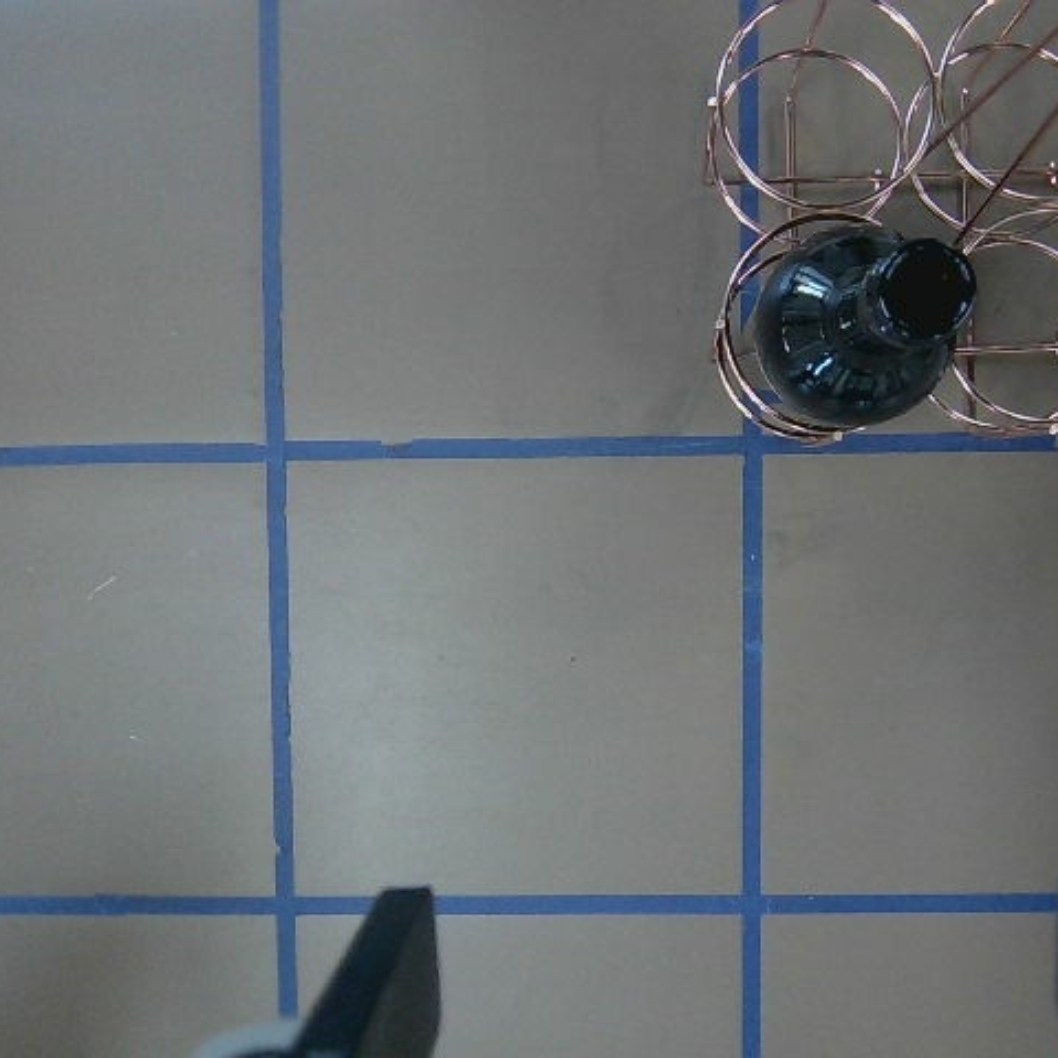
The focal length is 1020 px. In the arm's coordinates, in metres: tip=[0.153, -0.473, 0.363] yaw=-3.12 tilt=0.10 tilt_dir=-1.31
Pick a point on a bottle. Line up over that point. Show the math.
Bottle: at (862, 309)
Spot straight below the gripper: (708, 646)
Error right in the image ≈ 0.042 m
Error up in the image ≈ 0.119 m
Image right, in the arm's axes = (cos(yaw), sin(yaw)) = (cos(-3.12), sin(-3.12)) = (-1.000, -0.022)
Image up, in the arm's axes = (-sin(yaw), cos(yaw)) = (0.022, -1.000)
Move = error right · image right + error up · image up = 0.042 · (-1.000, -0.022) + 0.119 · (0.022, -1.000) = (-0.039, -0.120) m
New position = tip + move = (0.153, -0.473) + (-0.039, -0.120) = (0.114, -0.593) m
Length of the move = √((-0.039)² + (-0.120)²) = 0.126 m
Lined up before moving (within 0.02 m)? 0.126 ≥ 0.02, so no
